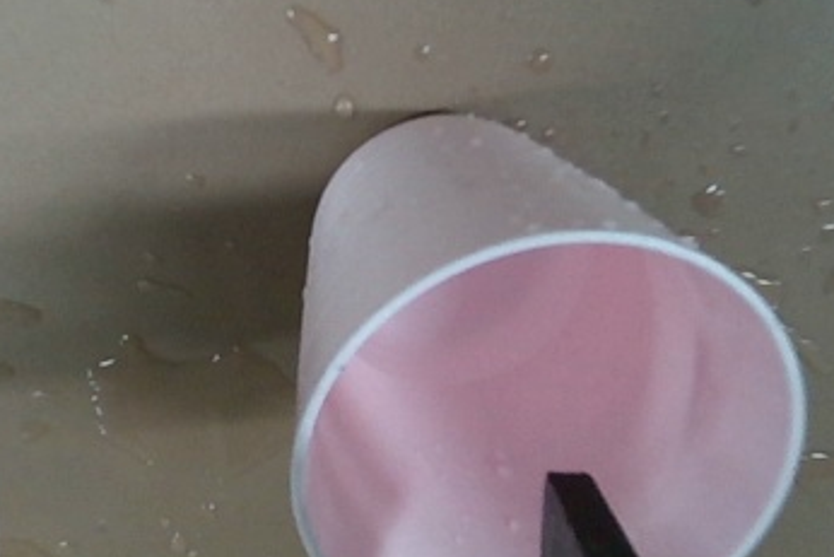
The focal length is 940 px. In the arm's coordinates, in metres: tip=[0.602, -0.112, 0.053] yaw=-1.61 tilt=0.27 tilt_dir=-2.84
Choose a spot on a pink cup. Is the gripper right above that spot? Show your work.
Pink cup: at (509, 329)
Where the gripper would land: (259, 343)
Error right in the image ≈ 0.058 m
Error up in the image ≈ 0.007 m
Image right, in the arm's axes = (cos(yaw), sin(yaw)) = (cos(-1.61), sin(-1.61)) = (-0.039, -0.999)
Image up, in the arm's axes = (-sin(yaw), cos(yaw)) = (0.999, -0.039)
Move = error right * image right + error up * image up = 0.058 * (-0.039, -0.999) + 0.007 * (0.999, -0.039) = (0.005, -0.058) m
Goal = tip + move = (0.602, -0.112) + (0.005, -0.058) = (0.607, -0.170) m
Length of the move = sqrt(0.005^2 + (-0.058)^2) = 0.058 m
Lined up (within 0.02 m)? 0.058 >= 0.02, so no
